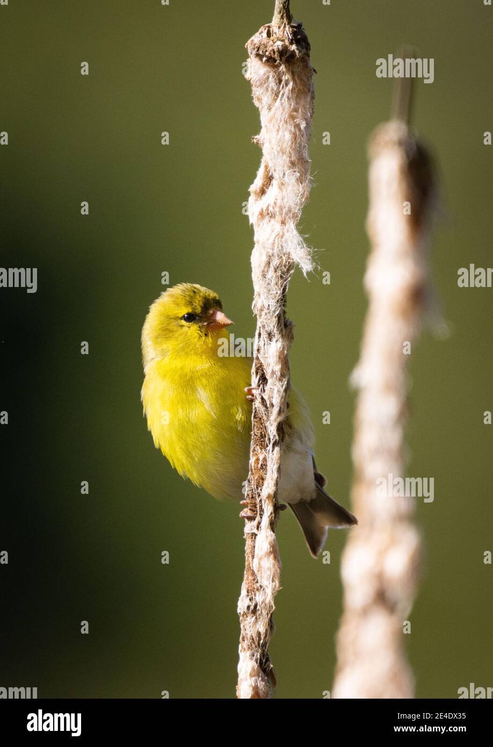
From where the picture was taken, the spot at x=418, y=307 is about 45.3cm away.
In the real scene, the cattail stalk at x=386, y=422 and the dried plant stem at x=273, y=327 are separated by 5.8cm, point to point.
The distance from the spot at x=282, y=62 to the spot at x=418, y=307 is 11.0cm.
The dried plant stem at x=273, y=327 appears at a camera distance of 45.4cm.
